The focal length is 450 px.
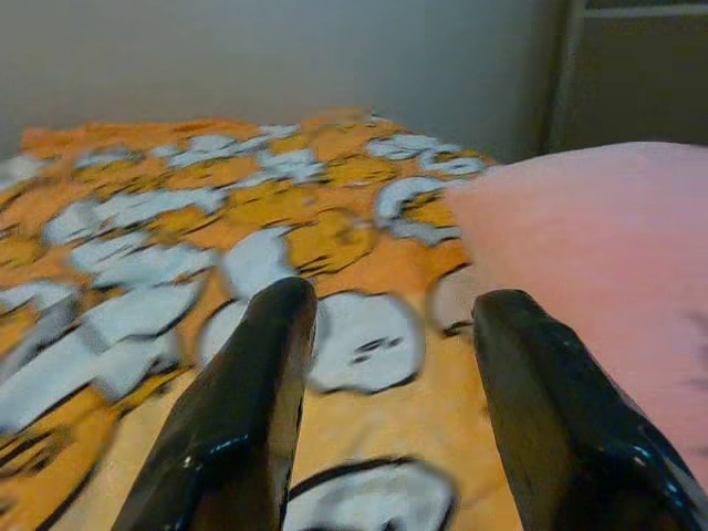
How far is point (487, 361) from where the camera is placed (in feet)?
0.323

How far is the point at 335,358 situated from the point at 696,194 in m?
0.272

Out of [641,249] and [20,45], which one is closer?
[641,249]

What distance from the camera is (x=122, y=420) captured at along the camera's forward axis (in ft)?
0.979

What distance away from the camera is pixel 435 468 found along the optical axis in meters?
0.249

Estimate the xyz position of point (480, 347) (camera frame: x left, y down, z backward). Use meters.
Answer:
(-0.029, 0.019, -0.104)

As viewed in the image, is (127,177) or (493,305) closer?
(493,305)

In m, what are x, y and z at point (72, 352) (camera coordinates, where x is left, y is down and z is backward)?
(0.232, 0.068, -0.357)

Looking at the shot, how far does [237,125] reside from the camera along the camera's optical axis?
1030 millimetres

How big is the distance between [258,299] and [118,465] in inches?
9.73

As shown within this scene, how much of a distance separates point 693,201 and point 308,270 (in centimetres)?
32.6

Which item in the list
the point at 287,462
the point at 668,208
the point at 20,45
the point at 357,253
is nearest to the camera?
the point at 287,462

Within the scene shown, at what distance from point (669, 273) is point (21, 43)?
115.9 centimetres

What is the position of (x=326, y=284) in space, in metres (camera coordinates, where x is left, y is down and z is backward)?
(0.029, 0.016, -0.437)

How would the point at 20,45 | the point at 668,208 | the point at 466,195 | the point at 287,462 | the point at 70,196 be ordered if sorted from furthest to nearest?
1. the point at 20,45
2. the point at 70,196
3. the point at 466,195
4. the point at 668,208
5. the point at 287,462

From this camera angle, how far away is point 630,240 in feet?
0.802

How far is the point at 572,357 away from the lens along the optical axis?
2.73 inches

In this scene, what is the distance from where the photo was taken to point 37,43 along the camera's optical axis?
2.911ft

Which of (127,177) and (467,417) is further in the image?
(127,177)

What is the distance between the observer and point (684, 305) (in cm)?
19.8

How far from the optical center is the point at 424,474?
9.69 inches

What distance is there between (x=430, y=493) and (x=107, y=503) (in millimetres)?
183

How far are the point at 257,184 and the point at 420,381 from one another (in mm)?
495
